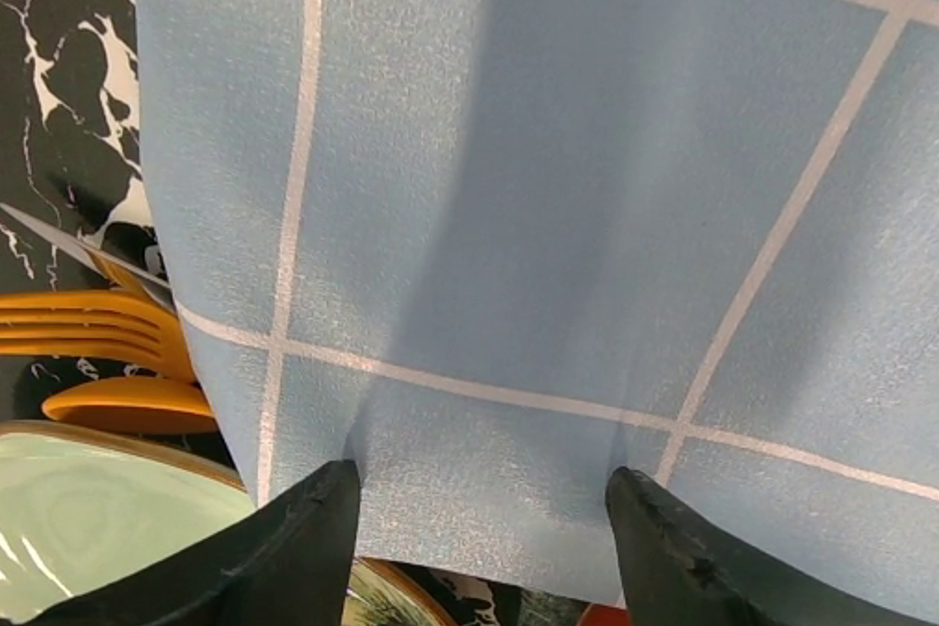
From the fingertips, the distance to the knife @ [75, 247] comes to 108 mm.
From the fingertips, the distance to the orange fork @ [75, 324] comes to 104 mm.
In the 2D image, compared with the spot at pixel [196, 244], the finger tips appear lower.
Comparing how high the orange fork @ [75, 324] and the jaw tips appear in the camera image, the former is higher.
